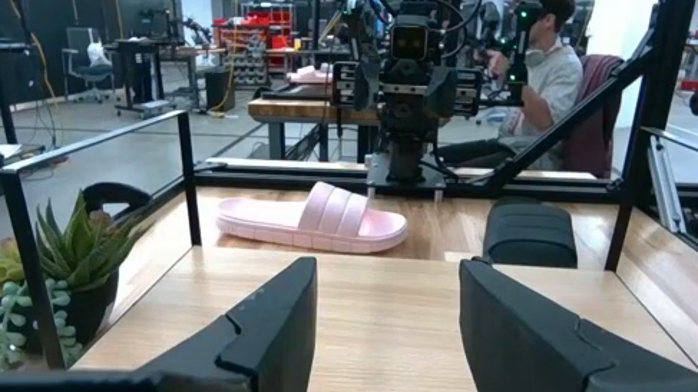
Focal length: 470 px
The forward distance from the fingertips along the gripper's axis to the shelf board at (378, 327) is 20 cm.
